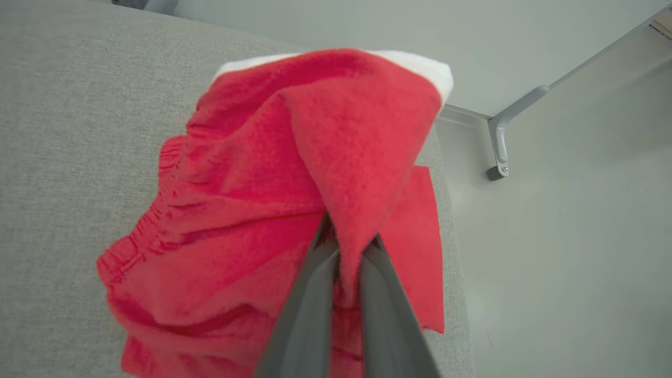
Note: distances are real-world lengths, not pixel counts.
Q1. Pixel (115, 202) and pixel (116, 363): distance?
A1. Just about 3.9 inches.

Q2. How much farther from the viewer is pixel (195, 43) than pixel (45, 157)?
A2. Pixel (195, 43) is farther by 2.8 inches.

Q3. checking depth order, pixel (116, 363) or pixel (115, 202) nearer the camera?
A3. Pixel (116, 363) is in front.

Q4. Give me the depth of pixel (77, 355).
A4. About 5.6 inches.

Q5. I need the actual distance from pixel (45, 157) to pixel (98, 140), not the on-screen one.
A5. Approximately 1.3 inches.

